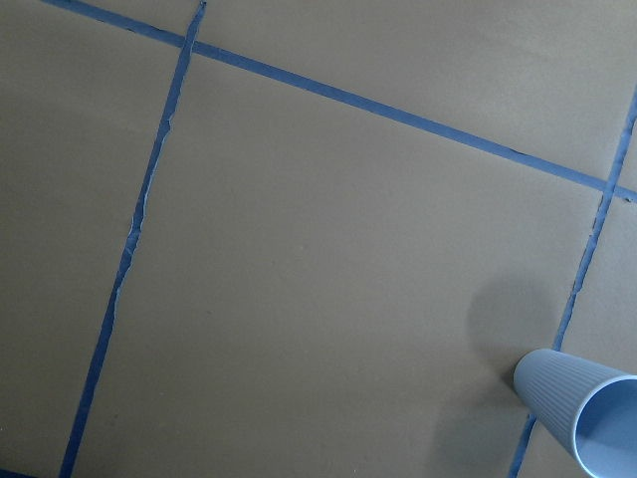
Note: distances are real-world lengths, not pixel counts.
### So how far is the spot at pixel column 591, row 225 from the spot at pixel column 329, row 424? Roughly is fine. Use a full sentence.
From the spot at pixel column 591, row 225 to the spot at pixel column 329, row 424 it is 31 cm.

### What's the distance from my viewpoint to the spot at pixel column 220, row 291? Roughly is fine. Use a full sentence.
Looking through the camera, the spot at pixel column 220, row 291 is about 40 cm away.

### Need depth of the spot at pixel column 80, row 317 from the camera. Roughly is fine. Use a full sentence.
The distance from the camera to the spot at pixel column 80, row 317 is 39 cm.

